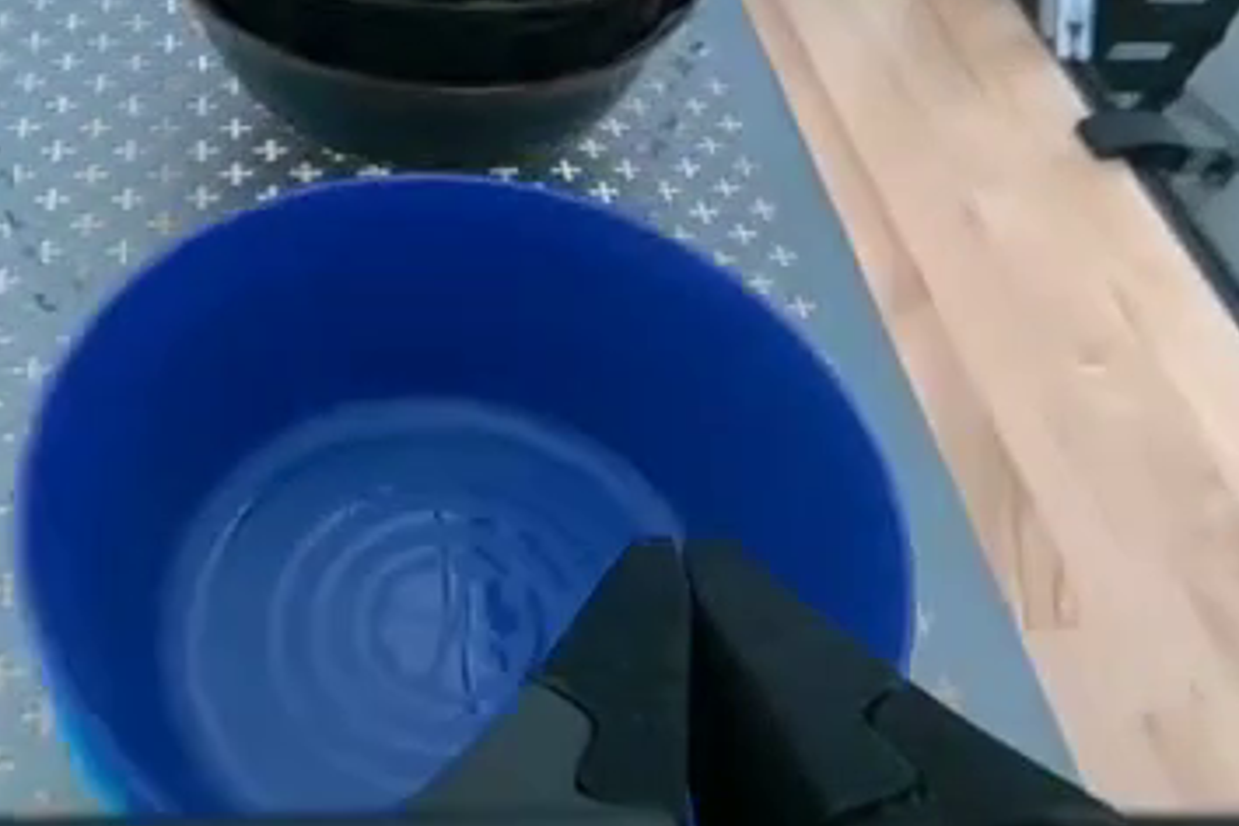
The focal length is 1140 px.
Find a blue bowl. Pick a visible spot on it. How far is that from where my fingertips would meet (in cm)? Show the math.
Where the fingertips would meet: pixel (689, 602), depth ≈ 11.0 cm
Blue bowl: pixel (428, 386), depth ≈ 20.2 cm
Ahead = object depth - fingertip depth = 20.2 - 11.0 = 9.2 cm
Right of the fingertips ≈ -3.8 cm
Down from the fingertips ≈ -2.2 cm
Distance = √(ahead² + right² + down²) = √(9.2² + (-3.8)² + (-2.2)²) = 10.2 cm
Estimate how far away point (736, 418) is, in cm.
18.8
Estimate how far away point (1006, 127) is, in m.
0.594
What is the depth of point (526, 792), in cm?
6.1
